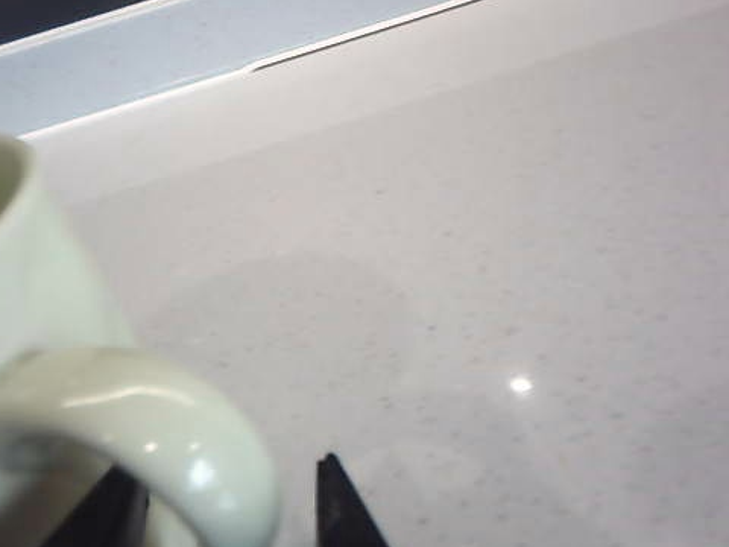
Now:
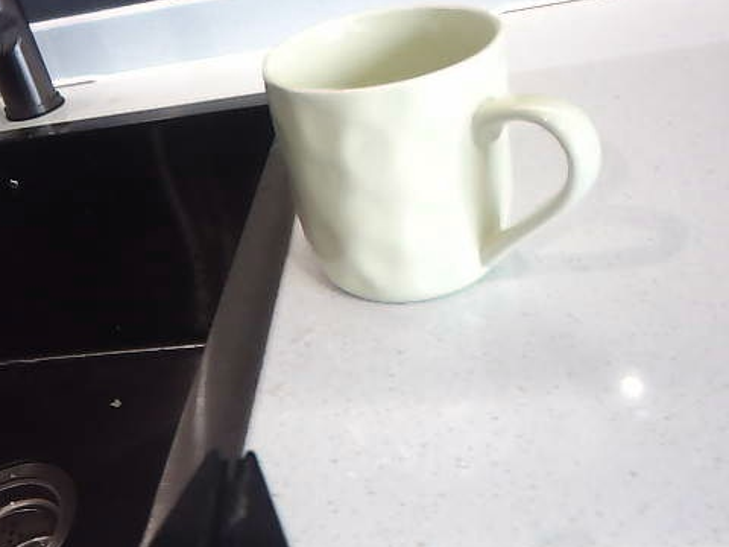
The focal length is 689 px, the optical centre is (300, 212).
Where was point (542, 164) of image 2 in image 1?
[265, 341]
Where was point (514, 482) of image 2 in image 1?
out of view
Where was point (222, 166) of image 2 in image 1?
out of view
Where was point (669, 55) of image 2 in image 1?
[446, 112]
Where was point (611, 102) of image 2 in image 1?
[372, 201]
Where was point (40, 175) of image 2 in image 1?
out of view
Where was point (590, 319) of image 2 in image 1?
out of view
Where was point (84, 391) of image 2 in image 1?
out of view
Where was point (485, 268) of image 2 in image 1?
out of view
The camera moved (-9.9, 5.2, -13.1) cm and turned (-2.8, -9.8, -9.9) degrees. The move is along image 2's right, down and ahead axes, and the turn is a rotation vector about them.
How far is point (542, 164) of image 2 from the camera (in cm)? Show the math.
In image 1: (265, 341)
Lens distortion: small
Without the rotation = (265, 341) rotated by (2.8, 9.8, 9.9) degrees = (364, 309)
Parallax in x = 364 - 542 = -178 px
Pixels from centre = 364 - 300 = 64 px
Depth = (focal length × move right - pixels from centre × move ahead) / parallax = (689 × (-9.9) - 64 × (-13.1)) / (-178) = (-6821.1 - (-838.4)) / (-178) = -5982.7 / (-178) = 33.6 cm
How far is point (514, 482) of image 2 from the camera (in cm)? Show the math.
In image 1: out of view, so can't triangulate
Estimated depth ≈ 19.1 cm
